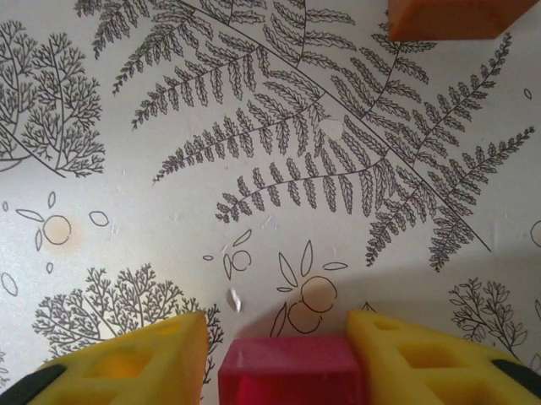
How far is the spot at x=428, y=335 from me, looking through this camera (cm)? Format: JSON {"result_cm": 7.4}
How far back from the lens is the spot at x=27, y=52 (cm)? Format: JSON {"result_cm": 10.2}
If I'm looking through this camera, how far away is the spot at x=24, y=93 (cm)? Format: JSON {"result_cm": 10.2}
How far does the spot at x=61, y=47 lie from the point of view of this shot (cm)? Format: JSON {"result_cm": 10.2}
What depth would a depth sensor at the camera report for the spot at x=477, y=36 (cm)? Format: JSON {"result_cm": 9.4}
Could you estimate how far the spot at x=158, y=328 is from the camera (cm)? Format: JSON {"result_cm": 7.9}
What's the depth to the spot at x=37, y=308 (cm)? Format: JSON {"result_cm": 9.9}
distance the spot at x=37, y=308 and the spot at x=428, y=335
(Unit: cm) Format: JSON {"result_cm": 10.9}
